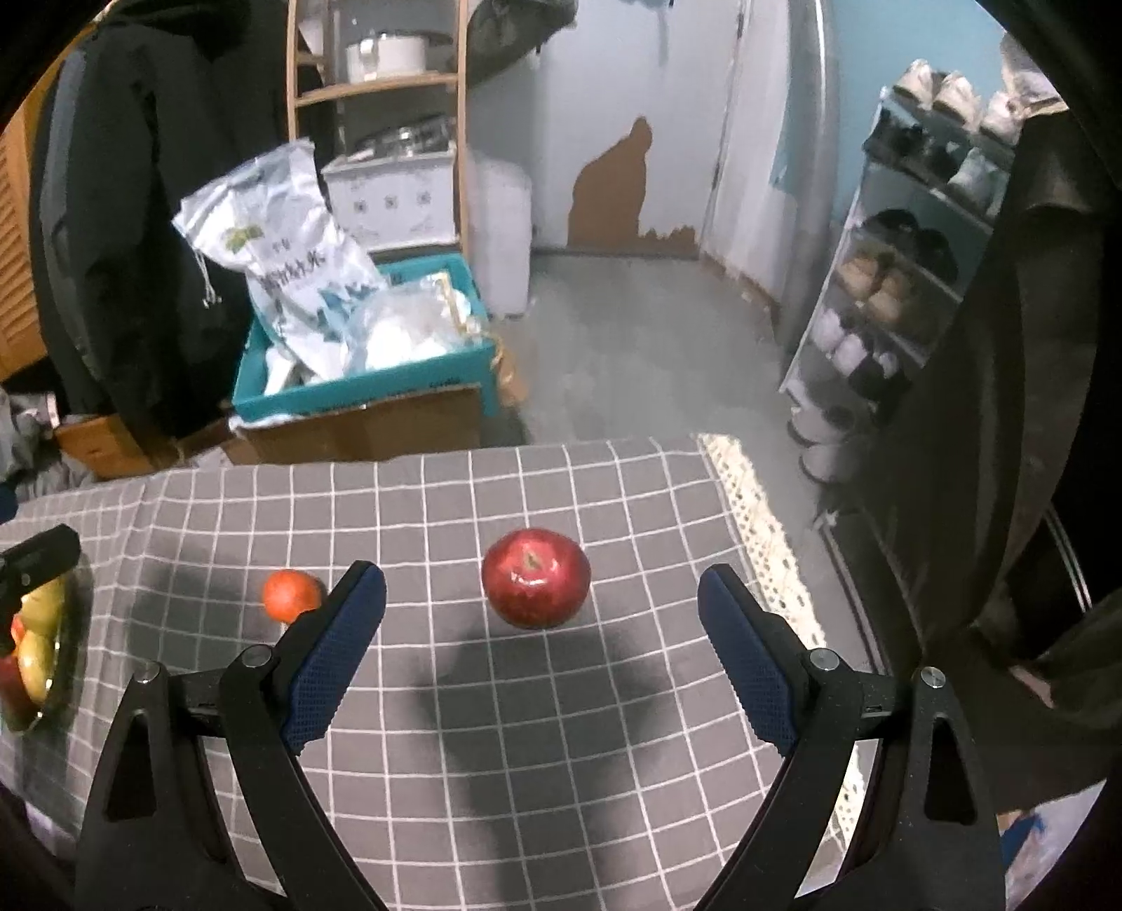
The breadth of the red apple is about 7.1 cm.
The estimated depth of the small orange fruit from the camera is 25.4 cm.
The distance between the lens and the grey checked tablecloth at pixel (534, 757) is 23.0 cm.
